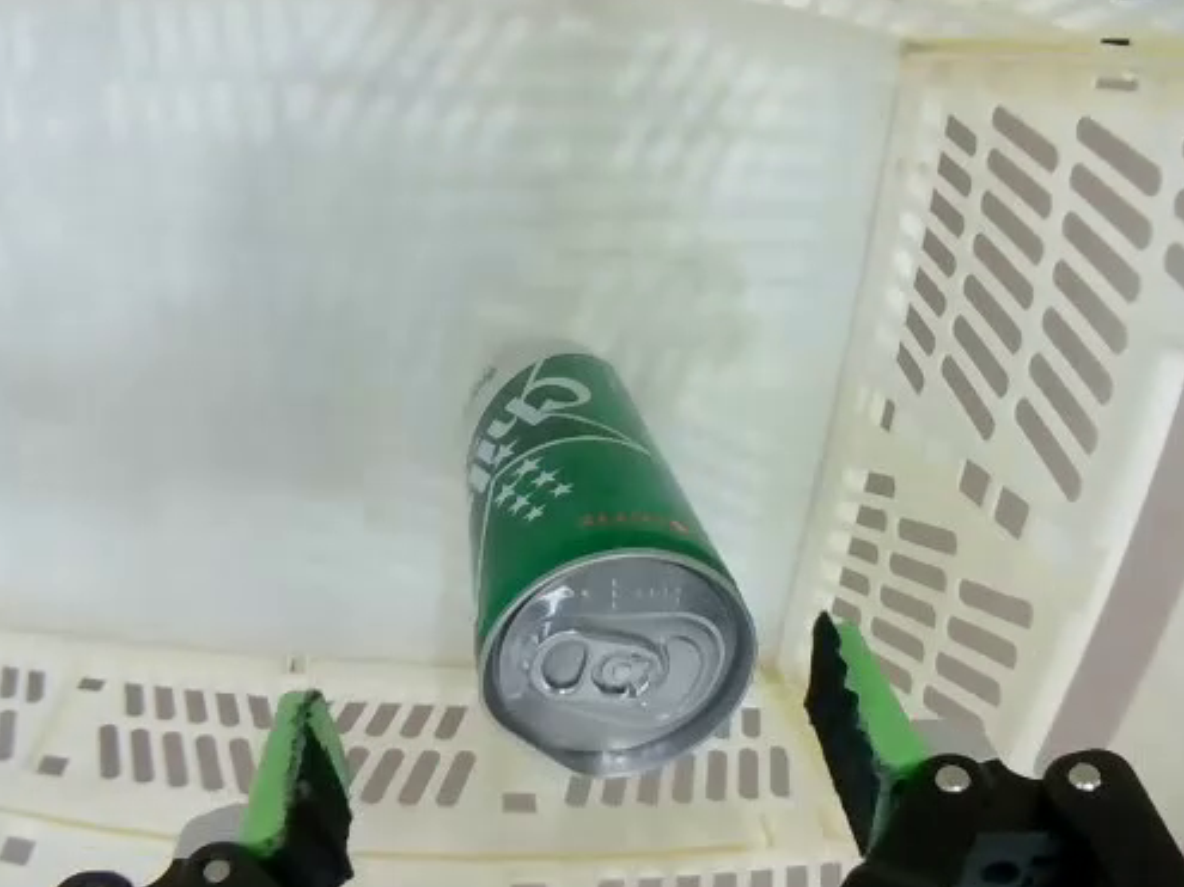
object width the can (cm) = 4.7
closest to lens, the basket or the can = can
